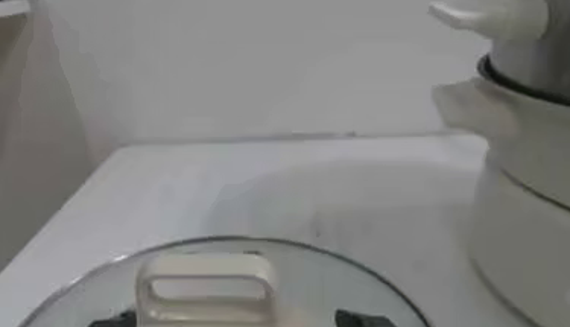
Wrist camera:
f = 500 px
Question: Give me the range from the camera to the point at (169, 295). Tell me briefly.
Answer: Looking through the camera, the point at (169, 295) is about 0.307 m away.

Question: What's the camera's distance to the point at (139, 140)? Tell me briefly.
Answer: The depth of the point at (139, 140) is 0.700 m.

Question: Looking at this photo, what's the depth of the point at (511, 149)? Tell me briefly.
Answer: The distance from the camera to the point at (511, 149) is 0.327 m.

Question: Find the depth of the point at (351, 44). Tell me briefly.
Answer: The estimated depth of the point at (351, 44) from the camera is 0.658 m.

